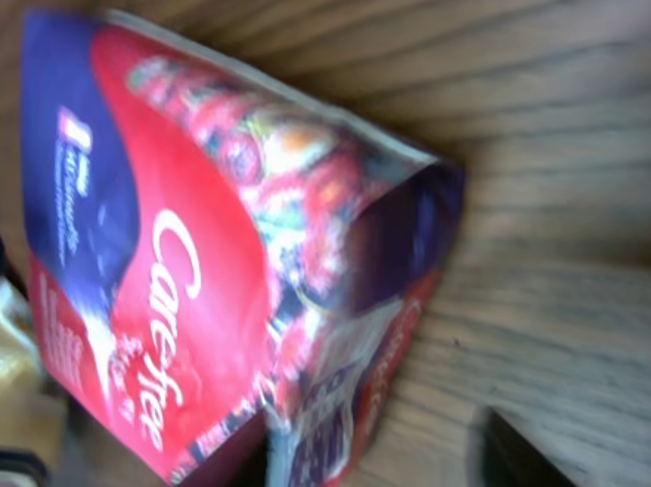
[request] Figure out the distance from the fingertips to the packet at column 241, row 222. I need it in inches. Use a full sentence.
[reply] The separation between the fingertips and the packet at column 241, row 222 measures 1.9in.
